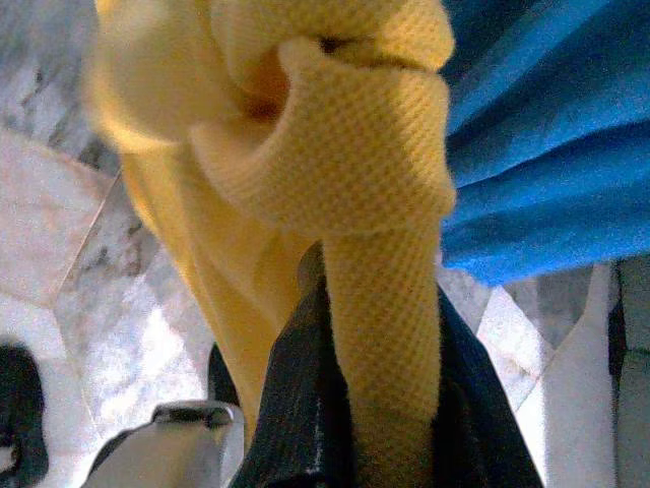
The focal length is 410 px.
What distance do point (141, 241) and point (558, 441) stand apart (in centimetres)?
79.2

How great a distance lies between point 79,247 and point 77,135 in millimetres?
162

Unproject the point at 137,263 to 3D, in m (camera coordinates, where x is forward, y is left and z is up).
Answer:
(0.605, 0.275, -0.035)

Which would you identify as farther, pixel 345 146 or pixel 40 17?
pixel 40 17

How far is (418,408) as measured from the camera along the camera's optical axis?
56mm

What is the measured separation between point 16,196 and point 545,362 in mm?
891

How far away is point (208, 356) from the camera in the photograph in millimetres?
618

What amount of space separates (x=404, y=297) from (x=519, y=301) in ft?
2.487

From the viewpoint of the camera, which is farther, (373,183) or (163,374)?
(163,374)

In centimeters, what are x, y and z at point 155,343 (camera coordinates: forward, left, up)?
(60.6, 24.8, -15.2)

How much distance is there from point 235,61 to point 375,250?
0.036m

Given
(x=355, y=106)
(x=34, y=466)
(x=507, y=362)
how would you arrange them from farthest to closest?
(x=507, y=362) > (x=34, y=466) > (x=355, y=106)

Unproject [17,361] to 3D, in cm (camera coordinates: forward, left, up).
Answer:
(57.1, 42.5, -16.8)

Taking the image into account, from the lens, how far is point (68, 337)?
0.585 m

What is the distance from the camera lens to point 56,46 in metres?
0.597

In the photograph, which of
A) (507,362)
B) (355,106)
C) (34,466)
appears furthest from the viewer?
(507,362)

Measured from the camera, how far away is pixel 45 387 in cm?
57.7

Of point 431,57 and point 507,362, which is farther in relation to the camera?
point 507,362

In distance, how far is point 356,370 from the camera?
0.187 ft

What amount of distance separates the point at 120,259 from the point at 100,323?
9.6cm

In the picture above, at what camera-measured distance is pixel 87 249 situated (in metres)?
0.594

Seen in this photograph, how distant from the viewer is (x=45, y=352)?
22.79 inches

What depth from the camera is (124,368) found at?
0.597 m
